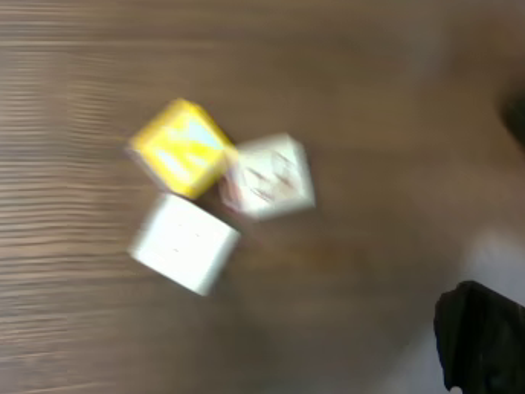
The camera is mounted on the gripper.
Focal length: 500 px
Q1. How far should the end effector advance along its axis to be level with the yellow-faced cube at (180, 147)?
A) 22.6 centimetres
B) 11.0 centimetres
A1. B

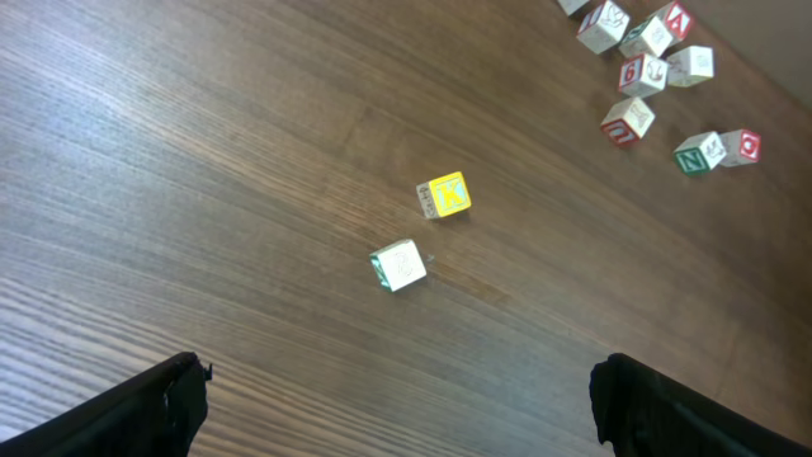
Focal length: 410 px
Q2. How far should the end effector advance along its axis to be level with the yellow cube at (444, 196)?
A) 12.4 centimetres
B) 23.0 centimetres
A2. B

